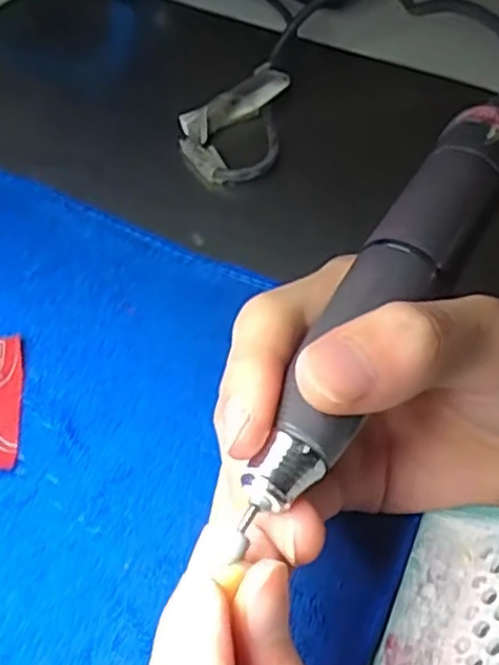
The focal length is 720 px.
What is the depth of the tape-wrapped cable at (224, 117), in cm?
35.8
